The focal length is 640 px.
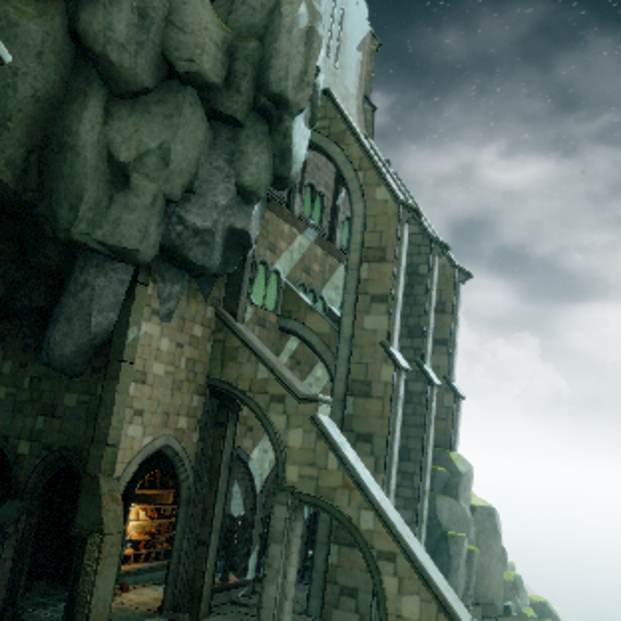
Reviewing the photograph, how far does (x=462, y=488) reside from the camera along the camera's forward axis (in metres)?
29.4

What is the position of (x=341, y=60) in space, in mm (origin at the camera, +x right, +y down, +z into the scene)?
(1735, -13633, 34791)

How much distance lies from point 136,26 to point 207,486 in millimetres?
14457

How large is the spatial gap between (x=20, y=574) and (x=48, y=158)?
12.3 meters

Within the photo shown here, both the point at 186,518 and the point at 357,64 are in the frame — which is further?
the point at 357,64

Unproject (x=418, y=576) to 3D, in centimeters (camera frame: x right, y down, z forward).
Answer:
(301, 732, 1744)

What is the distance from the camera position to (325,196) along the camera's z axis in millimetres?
31228

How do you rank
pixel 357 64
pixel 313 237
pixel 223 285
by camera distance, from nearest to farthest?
pixel 223 285, pixel 313 237, pixel 357 64

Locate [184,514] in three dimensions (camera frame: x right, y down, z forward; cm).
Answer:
(-419, 683, 2141)

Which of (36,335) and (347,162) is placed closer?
(36,335)

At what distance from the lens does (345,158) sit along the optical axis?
27.0 meters

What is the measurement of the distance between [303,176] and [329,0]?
1146cm

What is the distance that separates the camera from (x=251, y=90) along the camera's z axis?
20384mm

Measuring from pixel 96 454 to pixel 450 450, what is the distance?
17.9 meters

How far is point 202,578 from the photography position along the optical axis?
68.4 ft

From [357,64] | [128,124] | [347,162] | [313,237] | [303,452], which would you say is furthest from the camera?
[357,64]

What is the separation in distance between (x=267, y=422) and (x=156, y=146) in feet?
30.4

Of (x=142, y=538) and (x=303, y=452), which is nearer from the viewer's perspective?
(x=303, y=452)

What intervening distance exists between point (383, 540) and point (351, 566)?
524cm

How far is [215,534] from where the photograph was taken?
2126 centimetres

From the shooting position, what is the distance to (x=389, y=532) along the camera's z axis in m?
18.1

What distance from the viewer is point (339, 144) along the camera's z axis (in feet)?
89.8

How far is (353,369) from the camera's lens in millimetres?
24516
